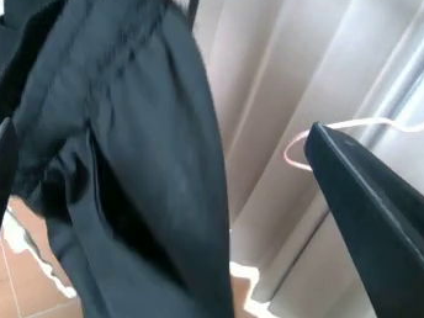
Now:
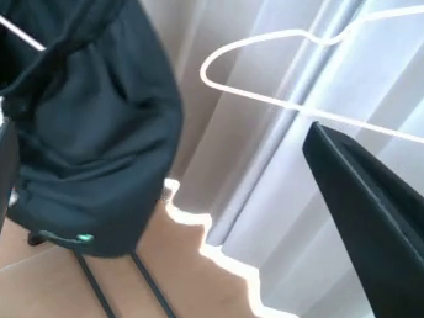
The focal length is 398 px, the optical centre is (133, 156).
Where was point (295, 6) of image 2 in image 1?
[355, 72]
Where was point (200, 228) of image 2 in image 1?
[246, 282]
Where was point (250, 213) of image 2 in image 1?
[302, 272]
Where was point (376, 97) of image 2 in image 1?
out of view
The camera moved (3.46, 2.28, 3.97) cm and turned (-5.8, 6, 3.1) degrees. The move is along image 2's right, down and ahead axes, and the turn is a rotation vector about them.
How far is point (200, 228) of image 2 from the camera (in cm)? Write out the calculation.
Match in image 1: (246, 282)
Lens distortion: small
Without the rotation = (246, 282) rotated by (5.8, -6, -3.1) degrees = (205, 232)
Disparity in x = 205 − 200 = 5 px, too small to triangulate
Depth by eye ≈ 132.8 cm
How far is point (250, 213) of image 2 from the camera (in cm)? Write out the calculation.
Match in image 1: (302, 272)
Lens distortion: small
Without the rotation = (302, 272) rotated by (5.8, -6, -3.1) degrees = (256, 218)
Disparity in x = 256 − 250 = 6 px, too small to triangulate
Depth by eye ≈ 120.8 cm
